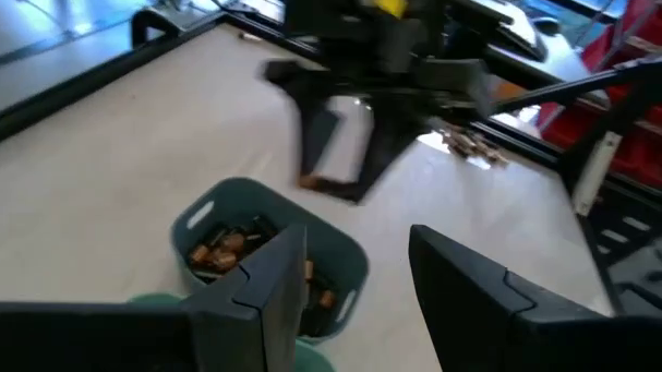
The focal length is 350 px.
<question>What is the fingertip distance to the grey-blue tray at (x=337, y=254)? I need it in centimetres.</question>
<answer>22.1 cm</answer>
